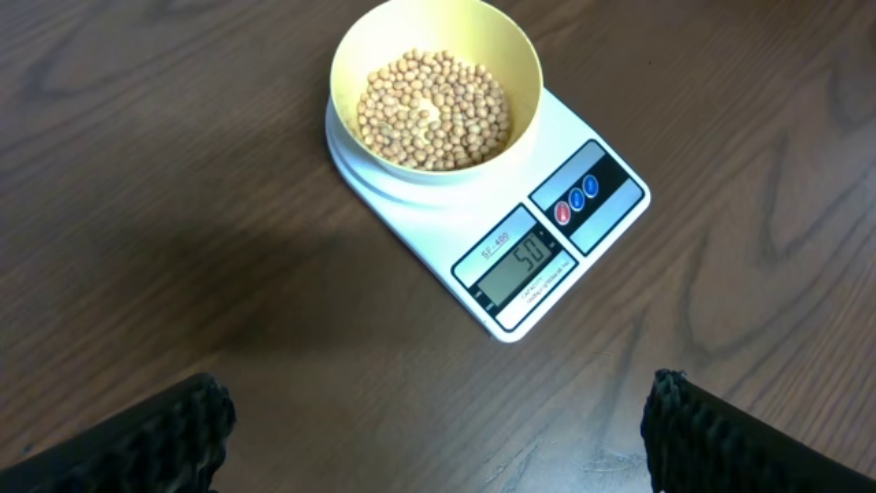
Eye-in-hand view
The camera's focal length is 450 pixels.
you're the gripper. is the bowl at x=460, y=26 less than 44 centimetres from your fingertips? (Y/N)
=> Y
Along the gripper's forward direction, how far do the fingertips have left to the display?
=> 18.1 centimetres
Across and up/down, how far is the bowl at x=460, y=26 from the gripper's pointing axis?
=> right: 1.3 centimetres / up: 7.4 centimetres
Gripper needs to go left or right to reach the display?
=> right
